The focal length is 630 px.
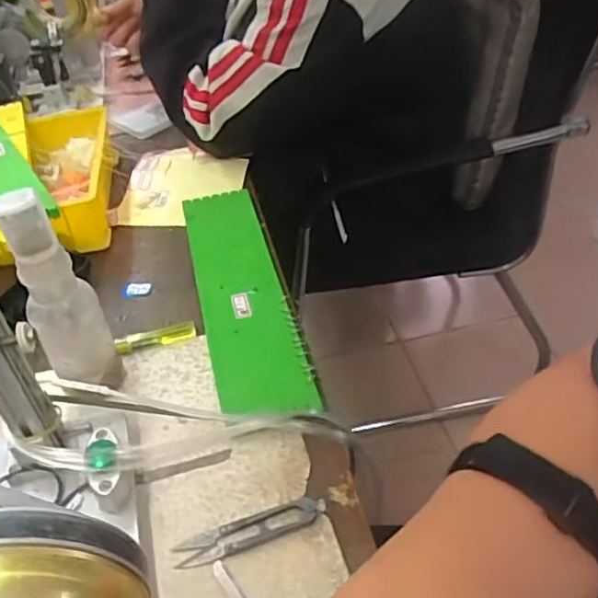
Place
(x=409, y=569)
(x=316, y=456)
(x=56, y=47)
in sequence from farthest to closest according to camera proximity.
(x=56, y=47), (x=316, y=456), (x=409, y=569)

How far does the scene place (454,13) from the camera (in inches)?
32.96

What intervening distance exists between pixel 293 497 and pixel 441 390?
3.318ft

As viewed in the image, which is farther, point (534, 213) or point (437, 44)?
point (534, 213)

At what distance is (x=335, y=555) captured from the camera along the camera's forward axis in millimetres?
421

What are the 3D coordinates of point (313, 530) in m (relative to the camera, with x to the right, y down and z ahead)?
(0.009, 0.160, 0.435)

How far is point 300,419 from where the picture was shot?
48.6 cm

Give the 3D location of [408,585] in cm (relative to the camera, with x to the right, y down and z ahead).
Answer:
(4.9, 12.9, 28.6)

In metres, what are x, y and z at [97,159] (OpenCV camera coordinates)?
(-0.231, -0.159, 0.703)

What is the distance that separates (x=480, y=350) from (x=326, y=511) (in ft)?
3.441

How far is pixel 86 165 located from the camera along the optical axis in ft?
2.575

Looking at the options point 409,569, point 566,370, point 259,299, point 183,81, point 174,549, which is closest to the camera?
point 409,569

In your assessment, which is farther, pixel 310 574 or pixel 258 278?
pixel 258 278

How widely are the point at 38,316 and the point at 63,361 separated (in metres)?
0.048

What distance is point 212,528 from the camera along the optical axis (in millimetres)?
440

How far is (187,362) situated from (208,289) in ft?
0.303

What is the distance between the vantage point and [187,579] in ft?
1.350

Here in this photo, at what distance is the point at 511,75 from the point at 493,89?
3.5 centimetres

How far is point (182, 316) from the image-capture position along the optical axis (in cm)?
60.4

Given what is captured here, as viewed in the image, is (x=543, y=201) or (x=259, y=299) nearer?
(x=259, y=299)

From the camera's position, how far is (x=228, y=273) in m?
0.626

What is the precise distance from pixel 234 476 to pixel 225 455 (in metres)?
0.019

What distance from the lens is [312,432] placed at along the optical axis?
0.485 meters
